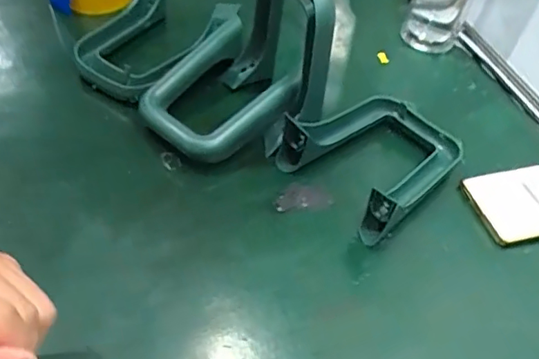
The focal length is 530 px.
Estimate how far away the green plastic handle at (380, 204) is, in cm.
50.1
